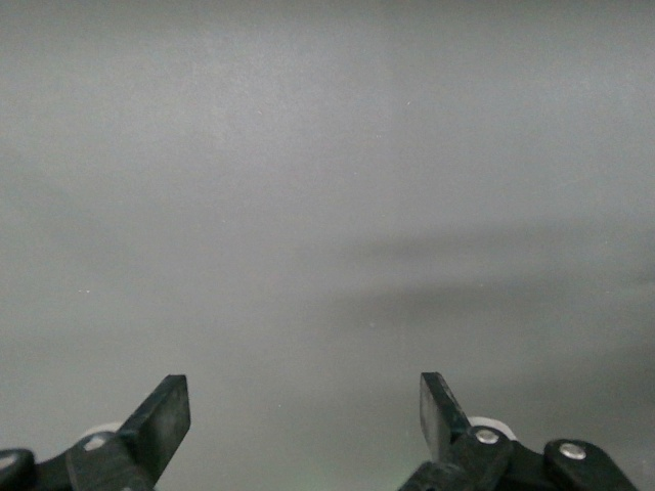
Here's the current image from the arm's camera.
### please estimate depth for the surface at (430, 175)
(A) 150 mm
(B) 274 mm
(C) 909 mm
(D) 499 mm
(D)

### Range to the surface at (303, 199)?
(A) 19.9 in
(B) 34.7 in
(A)

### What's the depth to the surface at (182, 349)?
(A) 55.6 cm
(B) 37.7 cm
(A)

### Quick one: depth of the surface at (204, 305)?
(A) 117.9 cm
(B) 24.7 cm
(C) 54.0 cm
(C)

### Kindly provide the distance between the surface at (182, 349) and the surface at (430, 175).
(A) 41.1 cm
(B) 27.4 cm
(A)

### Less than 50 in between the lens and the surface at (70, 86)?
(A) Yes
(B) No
(A)

